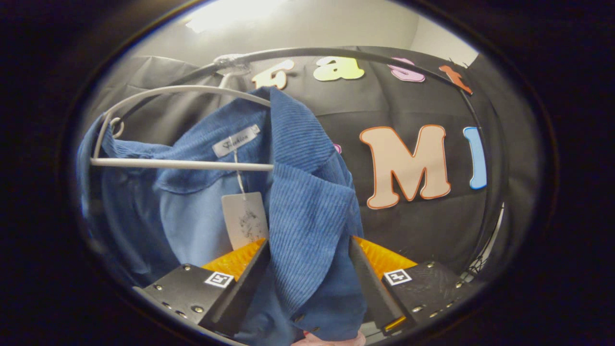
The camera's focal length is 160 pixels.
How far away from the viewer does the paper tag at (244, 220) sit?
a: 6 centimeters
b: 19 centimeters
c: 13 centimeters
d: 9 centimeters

c

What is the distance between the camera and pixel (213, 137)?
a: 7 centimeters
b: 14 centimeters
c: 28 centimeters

b

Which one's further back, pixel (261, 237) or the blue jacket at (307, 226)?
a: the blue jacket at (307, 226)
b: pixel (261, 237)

b

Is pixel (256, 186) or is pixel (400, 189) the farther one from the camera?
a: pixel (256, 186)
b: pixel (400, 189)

b

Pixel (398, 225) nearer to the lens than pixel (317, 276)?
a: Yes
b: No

b

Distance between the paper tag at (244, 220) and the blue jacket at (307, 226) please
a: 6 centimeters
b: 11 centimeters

a

